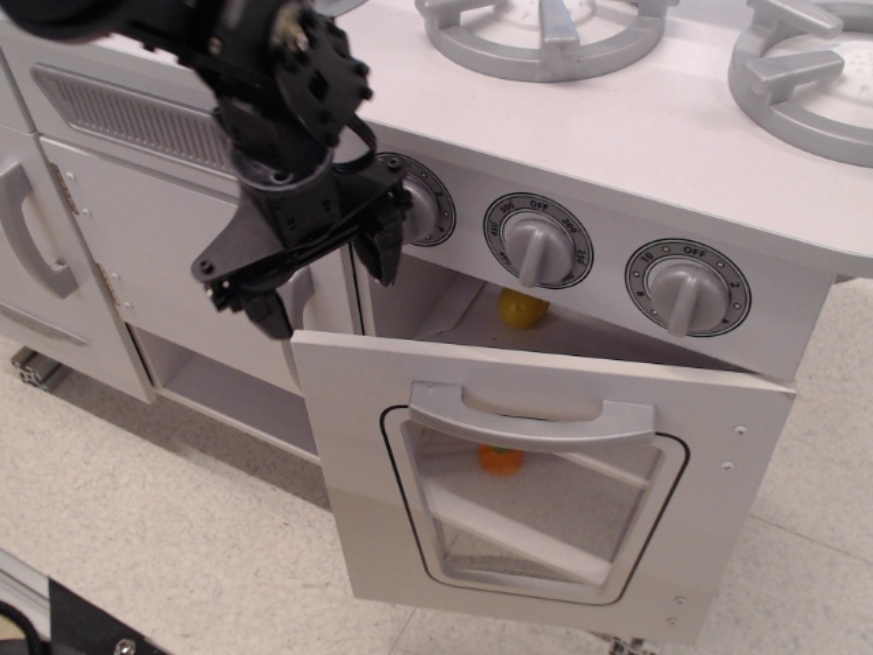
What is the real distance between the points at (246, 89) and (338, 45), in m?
0.037
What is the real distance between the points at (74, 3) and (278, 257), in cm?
18.9
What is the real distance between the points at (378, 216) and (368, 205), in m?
0.007
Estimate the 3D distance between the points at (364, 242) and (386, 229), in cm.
2.9
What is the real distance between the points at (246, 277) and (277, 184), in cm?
6.3
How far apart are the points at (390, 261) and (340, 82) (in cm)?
12.0
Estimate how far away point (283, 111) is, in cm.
27.8
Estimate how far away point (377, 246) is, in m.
0.380
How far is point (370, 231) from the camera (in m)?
0.374
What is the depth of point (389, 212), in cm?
37.0
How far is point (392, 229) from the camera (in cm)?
37.4
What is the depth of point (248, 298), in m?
0.353
